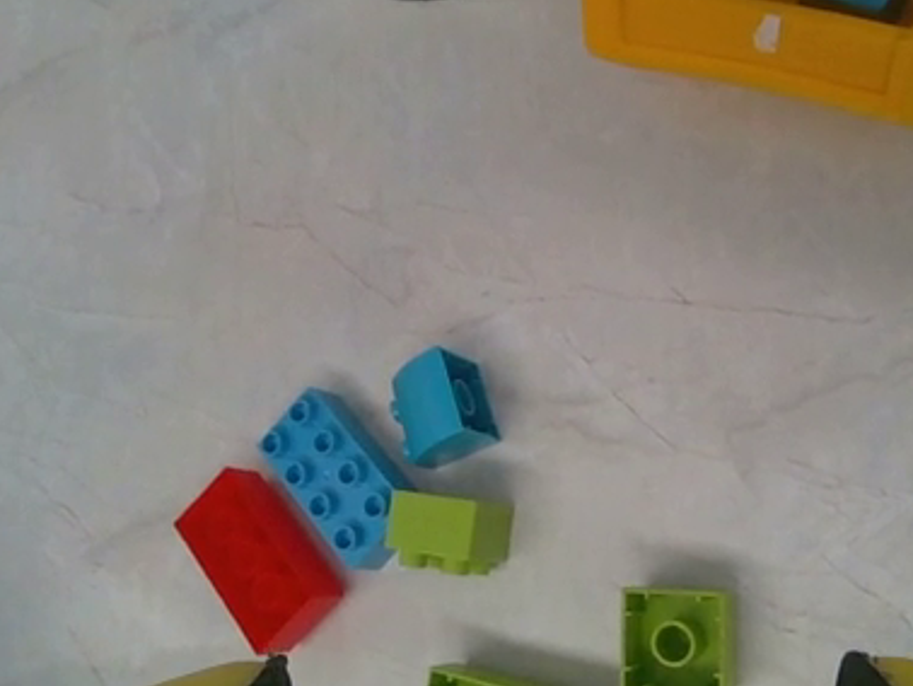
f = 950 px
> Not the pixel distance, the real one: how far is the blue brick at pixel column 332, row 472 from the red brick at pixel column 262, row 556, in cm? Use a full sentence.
Taking depth into account, the blue brick at pixel column 332, row 472 and the red brick at pixel column 262, row 556 are 4.0 cm apart.
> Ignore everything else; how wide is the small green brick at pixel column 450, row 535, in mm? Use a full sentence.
The true width of the small green brick at pixel column 450, row 535 is 24 mm.
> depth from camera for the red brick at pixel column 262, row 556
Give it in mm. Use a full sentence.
The estimated depth of the red brick at pixel column 262, row 556 from the camera is 342 mm.
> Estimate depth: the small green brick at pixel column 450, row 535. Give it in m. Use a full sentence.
Seen from the camera, the small green brick at pixel column 450, row 535 lies at a depth of 0.306 m.
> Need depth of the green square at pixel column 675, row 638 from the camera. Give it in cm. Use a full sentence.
The green square at pixel column 675, row 638 appears at a camera distance of 28.9 cm.
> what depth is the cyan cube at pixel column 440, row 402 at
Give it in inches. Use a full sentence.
Measured from the camera, the cyan cube at pixel column 440, row 402 is 12.5 in away.
